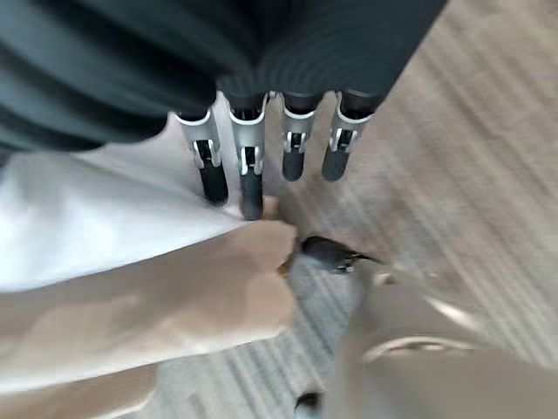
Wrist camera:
the surface at 397,319 depth: 21 cm
depth of the surface at 398,267: 56 cm
measured depth of the surface at 473,94: 55 cm
3D dist the surface at 398,267 to the surface at 397,319: 38 cm
the surface at 373,328 camera range: 21 cm
the surface at 408,387 depth: 14 cm
the surface at 541,298 depth from viewpoint: 51 cm
the surface at 362,273 distance from lens: 43 cm
